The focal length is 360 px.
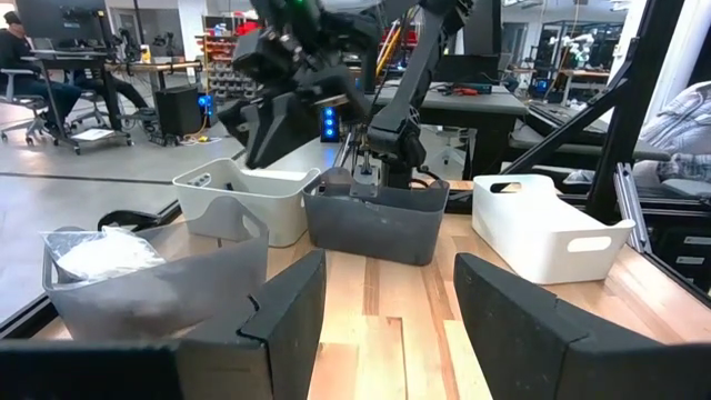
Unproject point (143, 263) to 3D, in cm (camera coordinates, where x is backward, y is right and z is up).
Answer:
(-36.3, -21.8, -6.2)

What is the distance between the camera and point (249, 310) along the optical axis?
68mm

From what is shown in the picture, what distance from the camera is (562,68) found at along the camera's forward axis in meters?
4.277

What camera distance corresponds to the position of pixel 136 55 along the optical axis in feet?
12.931

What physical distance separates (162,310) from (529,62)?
483.7 centimetres

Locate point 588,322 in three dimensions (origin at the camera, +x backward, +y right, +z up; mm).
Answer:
(-64, 41, -22)

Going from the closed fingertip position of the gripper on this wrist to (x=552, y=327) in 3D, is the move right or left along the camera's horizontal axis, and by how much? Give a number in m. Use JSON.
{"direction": "right", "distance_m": 0.024}

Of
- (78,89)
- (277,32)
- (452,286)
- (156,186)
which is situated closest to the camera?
(277,32)

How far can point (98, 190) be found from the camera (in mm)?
2693

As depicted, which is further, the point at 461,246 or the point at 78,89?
the point at 78,89

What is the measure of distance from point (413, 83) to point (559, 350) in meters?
0.572

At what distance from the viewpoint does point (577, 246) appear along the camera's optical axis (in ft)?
1.386

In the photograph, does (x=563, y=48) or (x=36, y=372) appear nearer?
(x=36, y=372)

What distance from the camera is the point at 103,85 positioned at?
12.093ft

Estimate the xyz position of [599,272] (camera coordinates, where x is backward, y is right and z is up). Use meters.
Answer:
(-0.450, 0.304, -0.088)

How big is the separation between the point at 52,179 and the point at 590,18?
562.5 cm

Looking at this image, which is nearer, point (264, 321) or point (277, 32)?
point (264, 321)

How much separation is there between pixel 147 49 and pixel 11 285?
10.877ft

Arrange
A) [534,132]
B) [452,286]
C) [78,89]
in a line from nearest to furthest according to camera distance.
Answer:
[452,286] < [534,132] < [78,89]

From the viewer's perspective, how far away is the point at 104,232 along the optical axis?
38.8 centimetres

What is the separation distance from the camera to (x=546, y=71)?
14.161ft

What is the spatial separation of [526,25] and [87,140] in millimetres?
4878

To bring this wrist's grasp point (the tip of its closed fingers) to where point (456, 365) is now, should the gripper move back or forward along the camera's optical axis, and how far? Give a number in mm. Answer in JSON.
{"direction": "forward", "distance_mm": 221}

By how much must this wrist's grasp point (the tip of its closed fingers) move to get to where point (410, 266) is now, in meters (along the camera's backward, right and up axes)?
(-0.371, 0.059, -0.065)

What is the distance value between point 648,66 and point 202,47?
16.097ft

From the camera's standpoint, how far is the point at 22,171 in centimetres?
299.5

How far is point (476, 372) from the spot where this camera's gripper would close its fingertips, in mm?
268
